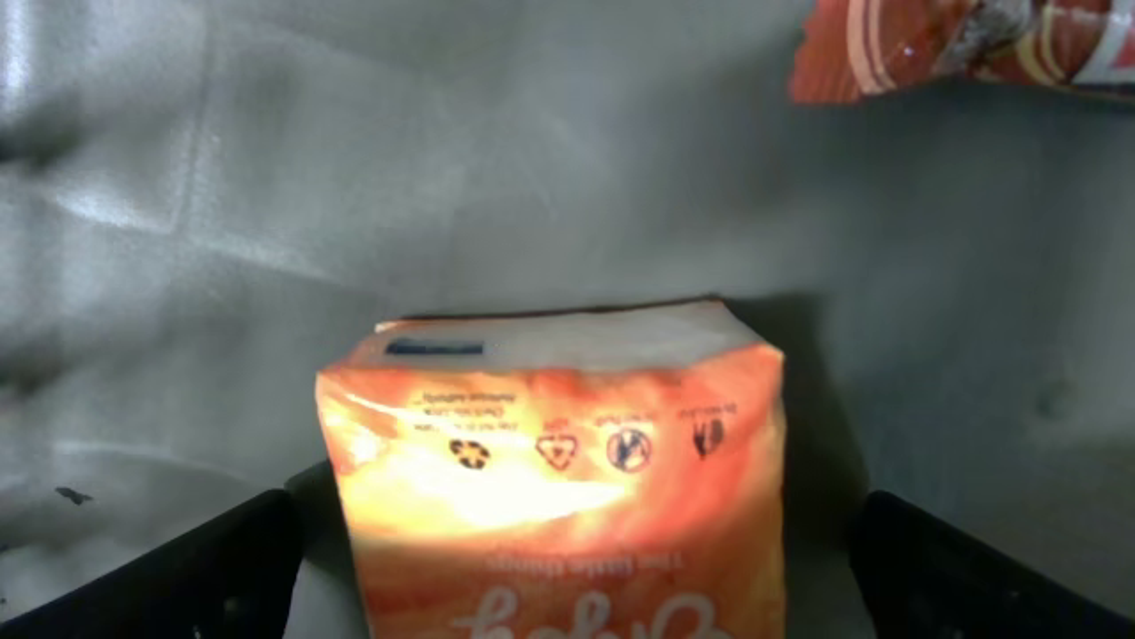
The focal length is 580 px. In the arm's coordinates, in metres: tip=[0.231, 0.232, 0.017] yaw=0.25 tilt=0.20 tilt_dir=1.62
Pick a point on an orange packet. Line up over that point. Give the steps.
Orange packet: at (554, 489)
Going straight down, the gripper lands at: (567, 524)
Gap right in the picture ≈ -0.002 m
Gap up in the picture ≈ 0.020 m
Picture right, in the arm's axes = (cos(yaw), sin(yaw)) = (cos(0.25), sin(0.25)) = (0.969, 0.247)
Picture up, in the arm's axes = (-sin(yaw), cos(yaw)) = (-0.247, 0.969)
Move = gap right × picture right + gap up × picture up = -0.002 × (0.969, 0.247) + 0.020 × (-0.247, 0.969) = (-0.007, 0.019) m
Goal = tip + move = (0.231, 0.232) + (-0.007, 0.019) = (0.224, 0.251) m
Distance to move = √((-0.007)² + 0.019²) = 0.02025 m
Lined up already (within 0.02 m)? 0.02025 ≥ 0.02, so no
